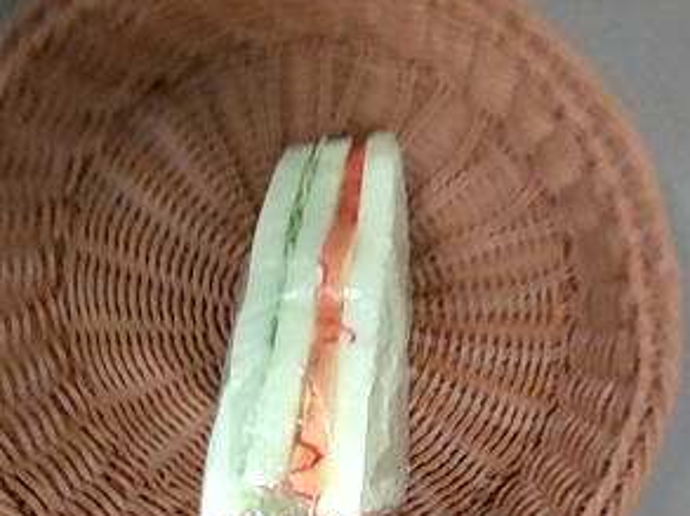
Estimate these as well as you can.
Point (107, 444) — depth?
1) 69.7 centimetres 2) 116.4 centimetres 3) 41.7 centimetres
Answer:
3
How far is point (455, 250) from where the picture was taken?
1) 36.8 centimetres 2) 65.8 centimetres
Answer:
1
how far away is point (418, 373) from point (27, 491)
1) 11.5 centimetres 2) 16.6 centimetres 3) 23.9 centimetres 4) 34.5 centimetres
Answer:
2
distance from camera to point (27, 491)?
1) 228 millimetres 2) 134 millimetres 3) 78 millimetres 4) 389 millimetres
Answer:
4
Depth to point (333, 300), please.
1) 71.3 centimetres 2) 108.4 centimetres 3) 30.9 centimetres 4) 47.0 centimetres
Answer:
3
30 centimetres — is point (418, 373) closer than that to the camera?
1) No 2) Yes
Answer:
1
